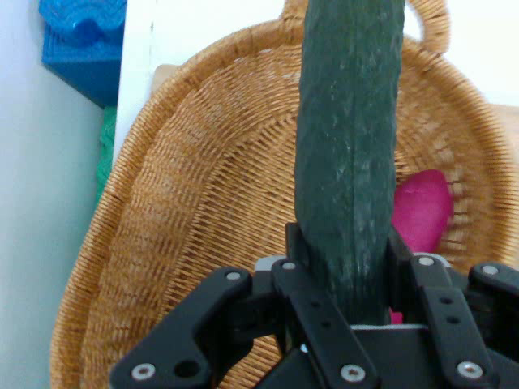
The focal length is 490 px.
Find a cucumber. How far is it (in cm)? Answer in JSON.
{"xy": [349, 145], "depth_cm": 16.0}
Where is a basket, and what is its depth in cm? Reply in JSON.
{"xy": [186, 211], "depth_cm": 38.5}
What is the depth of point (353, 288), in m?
0.160
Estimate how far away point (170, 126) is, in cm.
35.8
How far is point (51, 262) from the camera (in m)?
0.580
